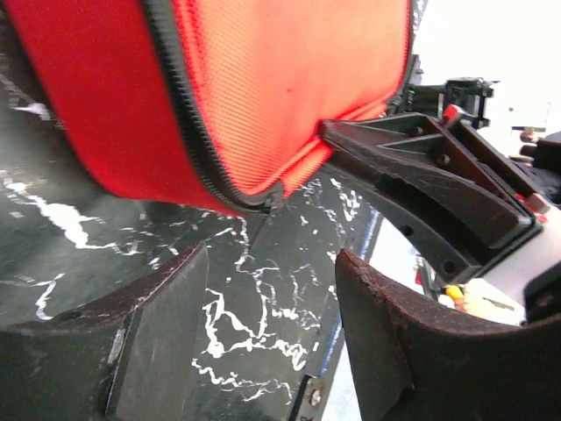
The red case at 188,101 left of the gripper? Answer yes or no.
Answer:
yes
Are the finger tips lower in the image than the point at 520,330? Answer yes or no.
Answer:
no
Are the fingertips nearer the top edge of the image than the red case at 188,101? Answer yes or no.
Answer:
no
